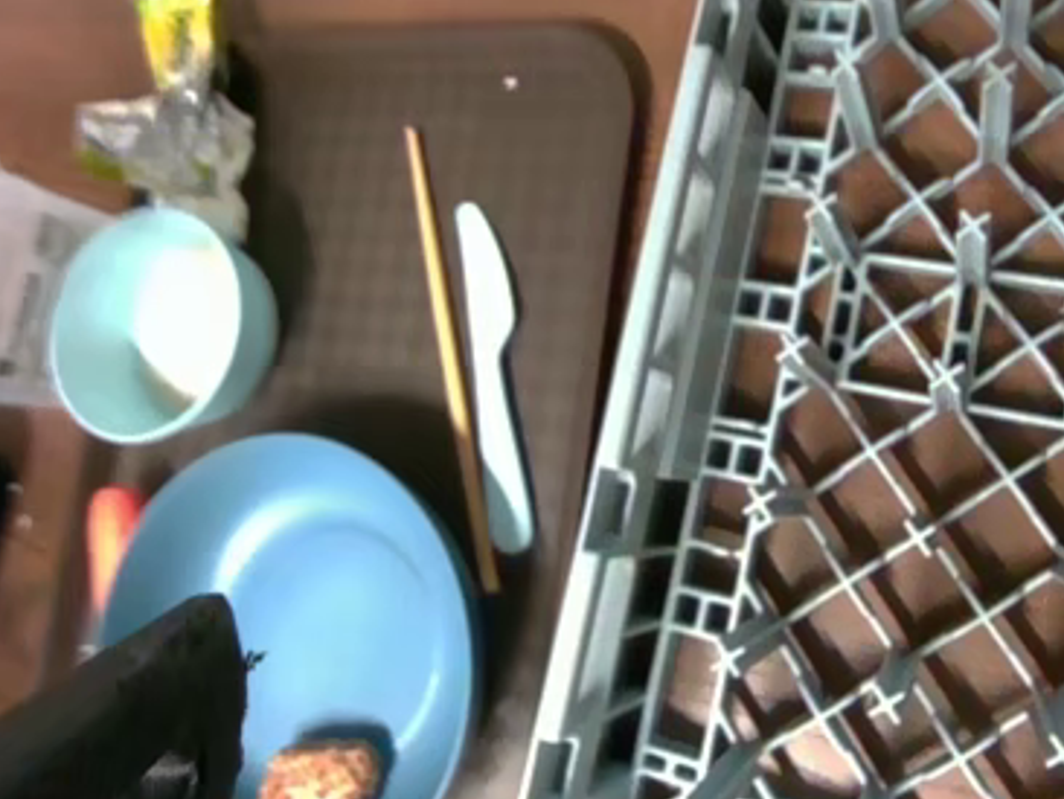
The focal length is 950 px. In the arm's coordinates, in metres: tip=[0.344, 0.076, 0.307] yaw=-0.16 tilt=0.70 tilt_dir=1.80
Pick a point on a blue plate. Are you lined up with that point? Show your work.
Blue plate: pixel (283, 524)
Where the gripper would land if lowered straight down: (899, 564)
Offset right in the image ≈ -0.298 m
Offset up in the image ≈ 0.015 m
Image right, in the arm's axes = (cos(yaw), sin(yaw)) = (cos(-0.16), sin(-0.16)) = (0.987, -0.159)
Image up, in the arm's axes = (-sin(yaw), cos(yaw)) = (0.159, 0.987)
Move = offset right * image right + offset up * image up = -0.298 * (0.987, -0.159) + 0.015 * (0.159, 0.987) = (-0.292, 0.062) m
Goal = tip + move = (0.344, 0.076) + (-0.292, 0.062) = (0.052, 0.138) m
Distance to move = sqrt((-0.292)^2 + 0.062^2) = 0.299 m
Lined up (within 0.02 m)? 0.299 >= 0.02, so no
